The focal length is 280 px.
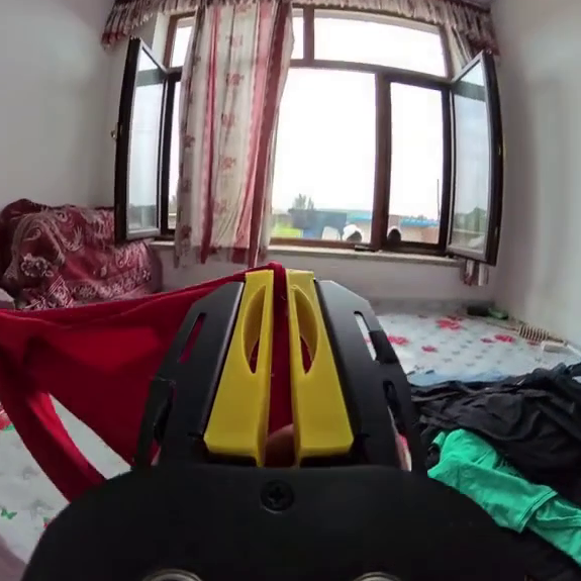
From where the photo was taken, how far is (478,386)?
764 millimetres

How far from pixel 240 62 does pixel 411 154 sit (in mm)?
1391

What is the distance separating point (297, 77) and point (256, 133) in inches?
23.24

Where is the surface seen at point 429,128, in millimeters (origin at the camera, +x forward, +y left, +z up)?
(1818, -1085, 1209)

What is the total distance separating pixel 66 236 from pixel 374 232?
6.570ft

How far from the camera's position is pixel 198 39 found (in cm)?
143.5

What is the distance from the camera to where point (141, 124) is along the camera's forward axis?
1.557 metres

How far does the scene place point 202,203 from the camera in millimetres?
1802

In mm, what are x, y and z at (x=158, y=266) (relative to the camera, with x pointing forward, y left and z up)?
(2012, 1009, 181)

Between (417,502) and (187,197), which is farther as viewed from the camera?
(187,197)

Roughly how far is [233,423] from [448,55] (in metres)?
2.741

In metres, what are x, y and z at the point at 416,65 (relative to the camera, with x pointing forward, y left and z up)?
(1.666, -1.018, 1.717)

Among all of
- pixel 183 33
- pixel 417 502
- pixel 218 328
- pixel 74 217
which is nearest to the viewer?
pixel 417 502

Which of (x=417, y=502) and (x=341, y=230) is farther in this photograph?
(x=341, y=230)

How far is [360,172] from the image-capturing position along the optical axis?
192.9 centimetres

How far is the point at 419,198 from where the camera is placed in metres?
1.976

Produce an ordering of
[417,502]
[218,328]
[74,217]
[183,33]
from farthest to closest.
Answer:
[183,33] > [74,217] > [218,328] > [417,502]

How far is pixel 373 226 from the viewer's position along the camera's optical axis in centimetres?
202.5

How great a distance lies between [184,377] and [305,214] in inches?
80.54

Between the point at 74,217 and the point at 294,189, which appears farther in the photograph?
the point at 294,189

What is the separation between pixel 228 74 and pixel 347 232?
1414mm

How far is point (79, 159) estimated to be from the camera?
1.603m

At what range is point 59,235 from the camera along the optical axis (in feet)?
3.800
